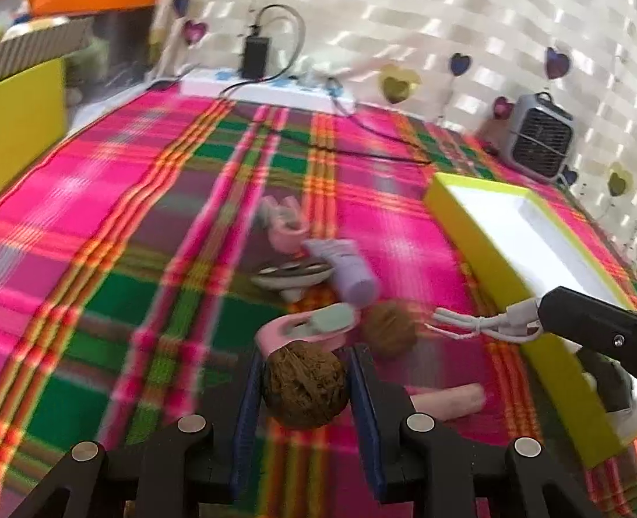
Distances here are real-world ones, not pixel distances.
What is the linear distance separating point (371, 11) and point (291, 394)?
0.57 meters

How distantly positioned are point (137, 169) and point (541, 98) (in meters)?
0.57

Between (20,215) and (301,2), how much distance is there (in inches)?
19.46

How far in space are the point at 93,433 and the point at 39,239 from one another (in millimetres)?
151

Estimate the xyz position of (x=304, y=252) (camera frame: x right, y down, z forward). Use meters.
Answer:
(-0.009, -0.004, 0.243)

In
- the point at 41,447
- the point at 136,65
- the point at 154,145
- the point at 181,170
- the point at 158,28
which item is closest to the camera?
the point at 41,447

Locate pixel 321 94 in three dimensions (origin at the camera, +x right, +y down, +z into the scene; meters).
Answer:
(0.006, -0.238, 0.483)

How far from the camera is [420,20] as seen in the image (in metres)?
0.47

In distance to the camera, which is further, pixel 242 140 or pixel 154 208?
pixel 242 140

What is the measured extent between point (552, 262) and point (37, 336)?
43.0cm

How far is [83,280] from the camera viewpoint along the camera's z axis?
18.2cm

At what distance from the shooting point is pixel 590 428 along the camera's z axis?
0.499 feet

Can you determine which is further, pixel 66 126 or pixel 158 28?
pixel 158 28

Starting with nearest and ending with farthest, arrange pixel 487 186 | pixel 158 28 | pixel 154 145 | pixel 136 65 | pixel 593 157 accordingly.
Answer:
pixel 154 145
pixel 487 186
pixel 158 28
pixel 136 65
pixel 593 157

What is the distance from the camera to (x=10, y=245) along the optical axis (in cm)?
18.5

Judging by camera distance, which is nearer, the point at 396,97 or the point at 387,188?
the point at 387,188

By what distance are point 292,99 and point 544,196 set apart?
40.8 centimetres

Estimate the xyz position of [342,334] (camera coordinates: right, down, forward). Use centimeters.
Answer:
(1.2, 3.8, 17.9)

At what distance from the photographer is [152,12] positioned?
1.290 feet

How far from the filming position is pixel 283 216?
0.813 ft

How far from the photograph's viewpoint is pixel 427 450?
6.8cm

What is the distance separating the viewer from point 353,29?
0.49 meters

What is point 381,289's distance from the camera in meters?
0.23
